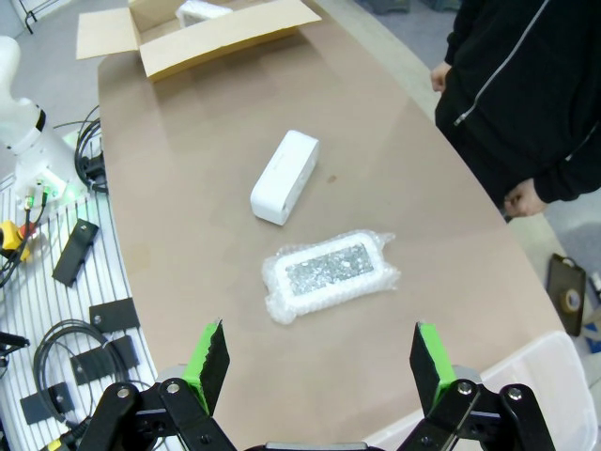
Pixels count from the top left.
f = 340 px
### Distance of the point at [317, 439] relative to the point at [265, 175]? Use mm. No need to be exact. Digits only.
361

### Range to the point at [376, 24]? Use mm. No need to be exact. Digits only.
2070

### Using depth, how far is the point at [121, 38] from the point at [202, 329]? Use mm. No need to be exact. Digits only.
598

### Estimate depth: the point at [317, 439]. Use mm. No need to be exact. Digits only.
388

